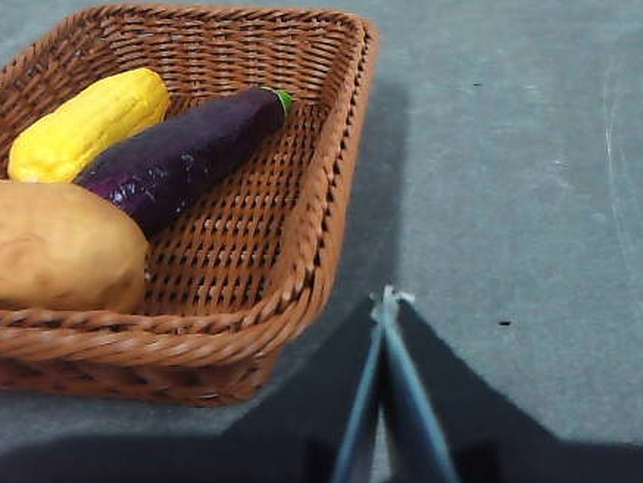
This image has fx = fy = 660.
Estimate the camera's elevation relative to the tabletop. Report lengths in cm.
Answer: It's 21.4 centimetres up.
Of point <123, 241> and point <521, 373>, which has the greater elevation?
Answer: It's point <123, 241>.
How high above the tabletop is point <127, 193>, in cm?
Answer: It's 4.8 centimetres up.
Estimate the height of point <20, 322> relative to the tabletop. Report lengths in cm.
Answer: Its height is 6.4 centimetres.
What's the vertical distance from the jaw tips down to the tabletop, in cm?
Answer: The drop is 12.1 centimetres.
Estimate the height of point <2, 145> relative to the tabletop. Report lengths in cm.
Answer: Its height is 4.0 centimetres.
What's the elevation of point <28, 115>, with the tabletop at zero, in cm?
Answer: Its height is 4.2 centimetres.
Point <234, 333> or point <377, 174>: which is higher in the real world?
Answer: Point <234, 333> is higher.
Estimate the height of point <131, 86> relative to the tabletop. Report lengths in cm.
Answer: It's 4.8 centimetres up.
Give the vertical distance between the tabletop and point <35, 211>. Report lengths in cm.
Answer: It's 7.2 centimetres up.
